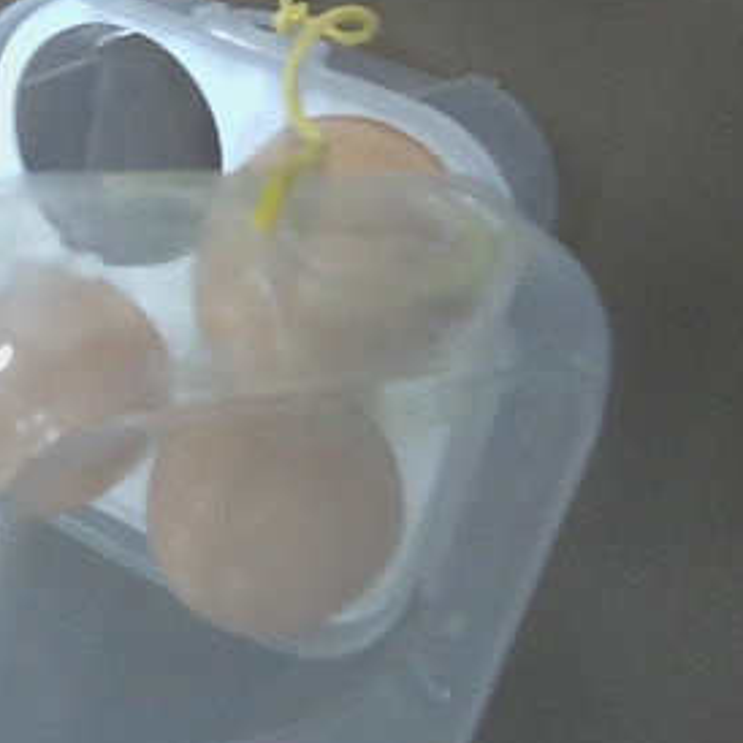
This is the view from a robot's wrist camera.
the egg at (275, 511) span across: 41 mm
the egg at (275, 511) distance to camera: 196 mm
